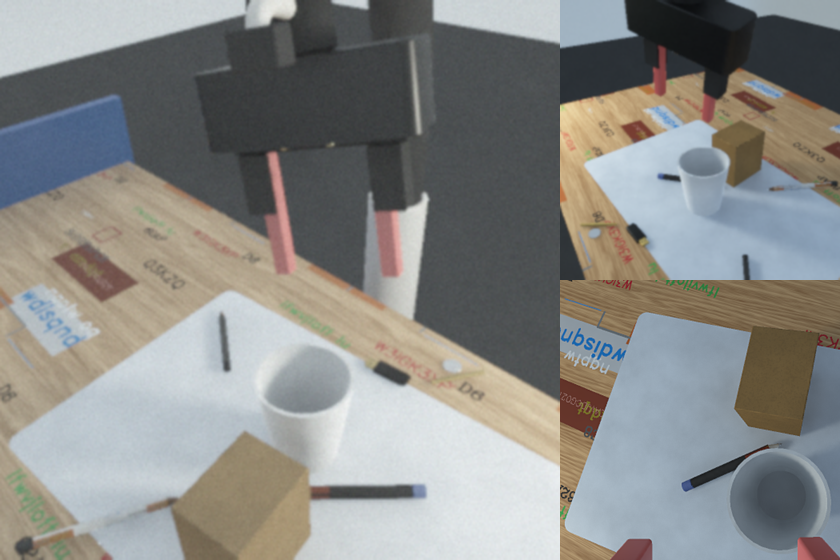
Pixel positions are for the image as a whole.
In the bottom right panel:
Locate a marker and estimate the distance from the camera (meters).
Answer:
[721, 469], 0.352 meters

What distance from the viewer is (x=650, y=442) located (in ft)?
1.314

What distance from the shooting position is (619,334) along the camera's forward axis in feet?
1.475

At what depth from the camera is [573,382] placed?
45.6 centimetres

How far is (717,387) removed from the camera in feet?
1.271

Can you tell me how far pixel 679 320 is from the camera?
42.4 centimetres

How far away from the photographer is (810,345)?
267mm

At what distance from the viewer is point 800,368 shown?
0.870ft

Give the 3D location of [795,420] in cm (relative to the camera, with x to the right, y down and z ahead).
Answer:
(8.6, 0.0, 26.3)

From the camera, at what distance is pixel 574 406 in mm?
447

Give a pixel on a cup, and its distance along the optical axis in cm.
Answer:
(778, 500), 33.3 cm

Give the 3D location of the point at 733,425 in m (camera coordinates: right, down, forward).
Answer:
(0.042, 0.007, 0.371)

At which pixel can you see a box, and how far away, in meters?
[776, 379], 0.270 meters
